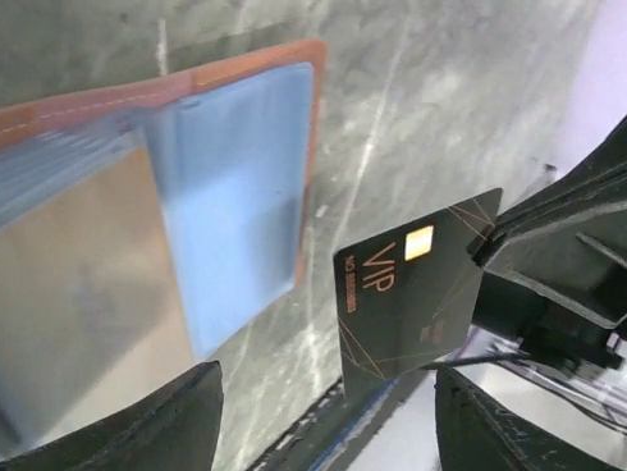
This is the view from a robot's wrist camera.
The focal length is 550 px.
Is the gripper lined up with the dark credit card marked VIP to within 1.4 inches? Return a boolean. true
